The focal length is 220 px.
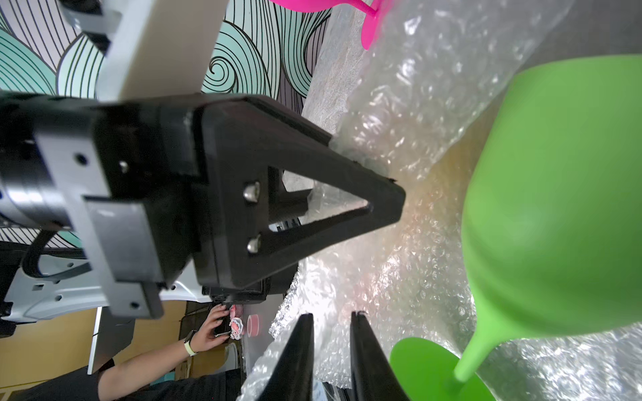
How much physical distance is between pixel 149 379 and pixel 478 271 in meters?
1.044

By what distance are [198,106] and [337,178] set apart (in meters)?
0.052

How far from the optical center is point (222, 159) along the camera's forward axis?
0.235 feet

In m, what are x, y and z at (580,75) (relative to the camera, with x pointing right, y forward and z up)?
(0.090, 0.079, 0.041)

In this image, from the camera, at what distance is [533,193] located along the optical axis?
9.0cm

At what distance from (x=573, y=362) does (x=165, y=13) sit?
23.3 cm

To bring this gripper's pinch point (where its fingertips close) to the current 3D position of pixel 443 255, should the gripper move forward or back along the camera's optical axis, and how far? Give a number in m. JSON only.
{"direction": "forward", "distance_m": 0.086}

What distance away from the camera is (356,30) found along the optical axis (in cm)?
35.8

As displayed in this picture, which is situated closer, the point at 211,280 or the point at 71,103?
the point at 71,103

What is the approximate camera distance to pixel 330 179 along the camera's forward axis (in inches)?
3.49

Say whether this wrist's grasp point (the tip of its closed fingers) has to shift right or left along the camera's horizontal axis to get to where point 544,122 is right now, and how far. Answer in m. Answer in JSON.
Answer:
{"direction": "right", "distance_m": 0.084}

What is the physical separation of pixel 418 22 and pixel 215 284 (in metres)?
0.117

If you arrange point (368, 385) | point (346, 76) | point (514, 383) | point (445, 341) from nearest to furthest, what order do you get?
point (368, 385) → point (514, 383) → point (445, 341) → point (346, 76)

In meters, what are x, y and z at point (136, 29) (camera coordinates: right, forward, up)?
(-0.059, 0.070, 0.049)

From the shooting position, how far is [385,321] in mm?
218

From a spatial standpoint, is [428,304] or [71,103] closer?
[71,103]

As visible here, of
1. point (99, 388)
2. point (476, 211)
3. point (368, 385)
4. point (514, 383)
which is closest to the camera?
point (368, 385)

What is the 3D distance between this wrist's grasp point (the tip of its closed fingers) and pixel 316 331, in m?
0.074

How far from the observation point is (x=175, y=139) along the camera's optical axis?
0.224 ft

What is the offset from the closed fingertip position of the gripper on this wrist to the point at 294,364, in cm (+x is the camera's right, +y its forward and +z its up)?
(-1.0, -2.8, 0.4)

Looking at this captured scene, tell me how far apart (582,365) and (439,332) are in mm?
77

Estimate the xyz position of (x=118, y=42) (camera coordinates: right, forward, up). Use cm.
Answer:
(-6.5, 7.0, 4.5)

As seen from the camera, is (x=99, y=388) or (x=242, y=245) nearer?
(x=242, y=245)

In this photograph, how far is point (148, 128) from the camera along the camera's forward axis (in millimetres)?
68

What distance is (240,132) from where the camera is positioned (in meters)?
0.072

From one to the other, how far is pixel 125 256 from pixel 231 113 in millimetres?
51

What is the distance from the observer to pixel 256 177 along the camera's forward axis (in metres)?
0.079
